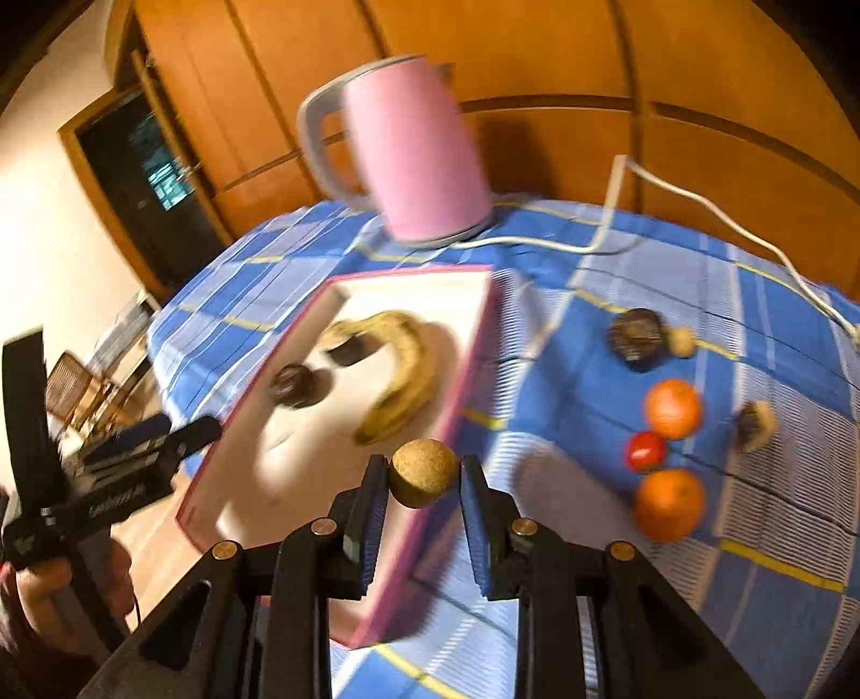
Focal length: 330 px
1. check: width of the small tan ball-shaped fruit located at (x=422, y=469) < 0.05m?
Yes.
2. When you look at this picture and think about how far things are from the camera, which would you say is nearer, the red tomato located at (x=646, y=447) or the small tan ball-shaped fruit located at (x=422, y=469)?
small tan ball-shaped fruit
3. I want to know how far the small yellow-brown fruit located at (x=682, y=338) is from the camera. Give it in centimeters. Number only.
19.1
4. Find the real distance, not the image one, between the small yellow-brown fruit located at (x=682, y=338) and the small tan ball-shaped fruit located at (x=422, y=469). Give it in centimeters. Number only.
21.9
